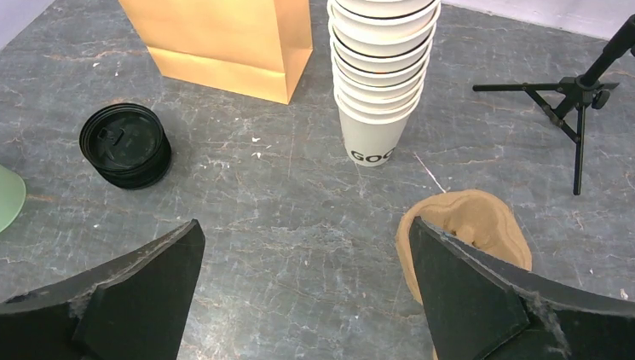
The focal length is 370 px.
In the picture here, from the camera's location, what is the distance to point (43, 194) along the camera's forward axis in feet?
1.564

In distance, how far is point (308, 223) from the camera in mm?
438

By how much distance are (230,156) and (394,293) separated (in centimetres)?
26.7

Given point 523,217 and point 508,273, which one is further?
point 523,217

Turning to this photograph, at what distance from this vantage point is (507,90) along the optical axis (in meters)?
0.487

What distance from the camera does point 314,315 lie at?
0.389 metres

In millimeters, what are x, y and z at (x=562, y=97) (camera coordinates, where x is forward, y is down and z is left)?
(505, -111, -332)

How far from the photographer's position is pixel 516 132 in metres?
0.483

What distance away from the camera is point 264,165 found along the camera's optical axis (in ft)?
1.571

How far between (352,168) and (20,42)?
2.031 ft

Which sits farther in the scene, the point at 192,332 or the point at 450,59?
the point at 450,59

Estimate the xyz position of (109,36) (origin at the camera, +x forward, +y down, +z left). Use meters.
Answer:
(0.615, -0.243, 0.352)

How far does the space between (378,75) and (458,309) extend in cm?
23.7

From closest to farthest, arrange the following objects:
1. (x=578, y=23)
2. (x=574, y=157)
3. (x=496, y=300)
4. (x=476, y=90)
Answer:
(x=496, y=300)
(x=574, y=157)
(x=476, y=90)
(x=578, y=23)

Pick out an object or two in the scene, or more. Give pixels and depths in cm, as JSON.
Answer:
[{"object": "brown paper bag", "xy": [222, 33], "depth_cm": 44.4}, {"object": "brown pulp cup carrier", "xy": [477, 220], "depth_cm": 36.1}, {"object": "black tripod", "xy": [580, 101], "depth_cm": 42.5}]

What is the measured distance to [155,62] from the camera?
0.579 metres

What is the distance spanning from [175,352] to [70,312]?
60mm

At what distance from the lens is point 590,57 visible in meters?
0.537
